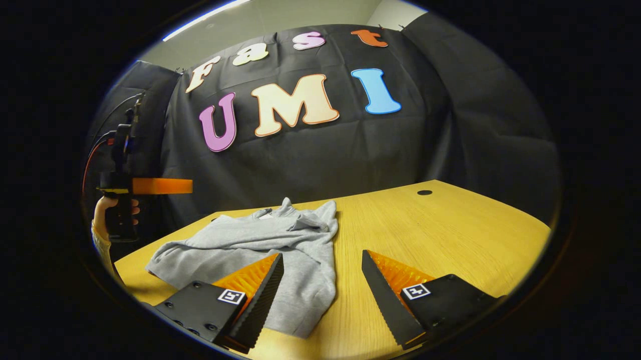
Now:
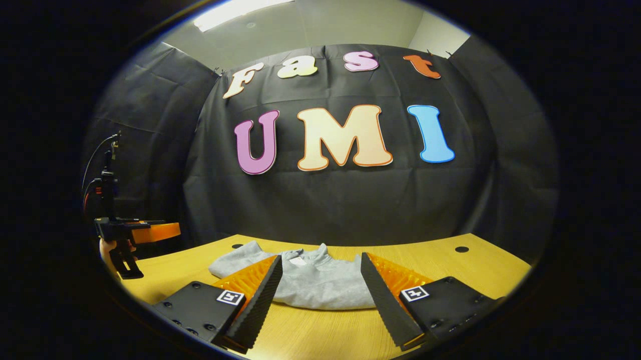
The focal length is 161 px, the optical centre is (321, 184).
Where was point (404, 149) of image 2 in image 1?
[350, 106]
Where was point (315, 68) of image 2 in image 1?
[266, 52]
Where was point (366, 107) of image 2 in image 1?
[312, 76]
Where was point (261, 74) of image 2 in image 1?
[218, 66]
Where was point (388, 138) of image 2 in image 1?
[333, 99]
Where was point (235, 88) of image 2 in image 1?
[196, 81]
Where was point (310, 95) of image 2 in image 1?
[262, 75]
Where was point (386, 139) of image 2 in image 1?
[331, 99]
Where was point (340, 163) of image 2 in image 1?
[292, 124]
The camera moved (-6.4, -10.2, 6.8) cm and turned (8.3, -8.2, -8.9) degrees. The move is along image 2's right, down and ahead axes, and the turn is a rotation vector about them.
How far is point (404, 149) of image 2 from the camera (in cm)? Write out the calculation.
In image 1: (350, 106)
Lens distortion: too large to triangulate
Depth by eye: about 52.5 cm
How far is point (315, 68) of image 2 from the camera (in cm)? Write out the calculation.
In image 1: (266, 52)
Lens distortion: too large to triangulate
Depth by eye: about 62.0 cm
